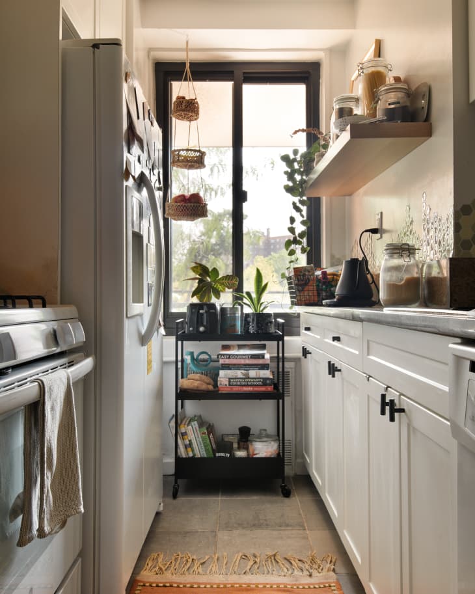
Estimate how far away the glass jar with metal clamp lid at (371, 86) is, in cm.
211.3
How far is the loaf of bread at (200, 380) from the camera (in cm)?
260.5
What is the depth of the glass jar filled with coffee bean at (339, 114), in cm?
220.7
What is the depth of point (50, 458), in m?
0.982
